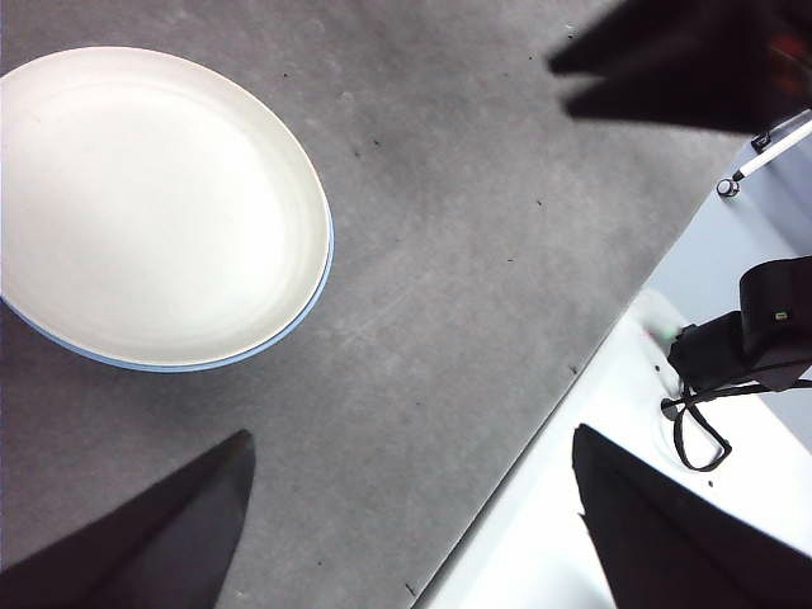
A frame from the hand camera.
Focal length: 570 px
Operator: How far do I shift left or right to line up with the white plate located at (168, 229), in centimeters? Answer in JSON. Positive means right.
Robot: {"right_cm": -13.6}
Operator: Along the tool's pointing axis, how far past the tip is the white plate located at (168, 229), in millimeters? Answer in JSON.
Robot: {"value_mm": 205}
